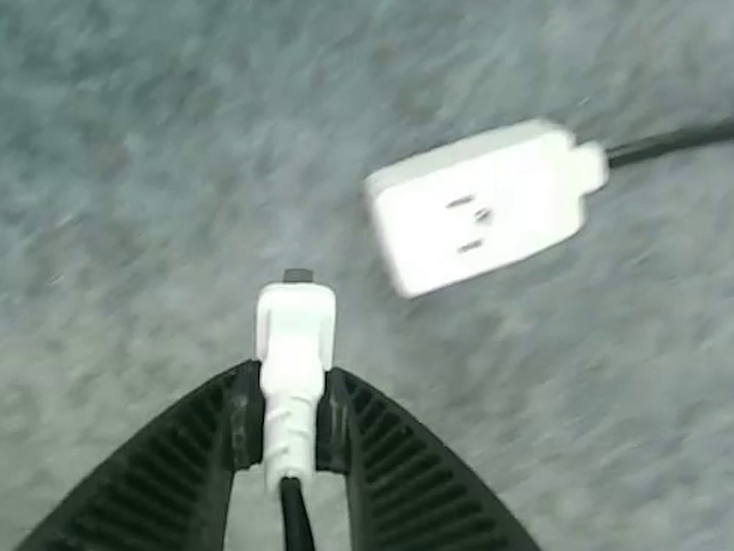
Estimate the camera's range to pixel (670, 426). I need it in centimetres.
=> Pixel (670, 426) appears at a camera distance of 22.2 centimetres.
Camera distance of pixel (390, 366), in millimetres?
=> The range from the camera to pixel (390, 366) is 208 millimetres.
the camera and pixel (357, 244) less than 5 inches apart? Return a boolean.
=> false
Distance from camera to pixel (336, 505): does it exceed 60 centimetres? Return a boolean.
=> false
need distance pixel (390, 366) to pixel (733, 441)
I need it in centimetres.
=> The distance from pixel (390, 366) to pixel (733, 441) is 11.7 centimetres.
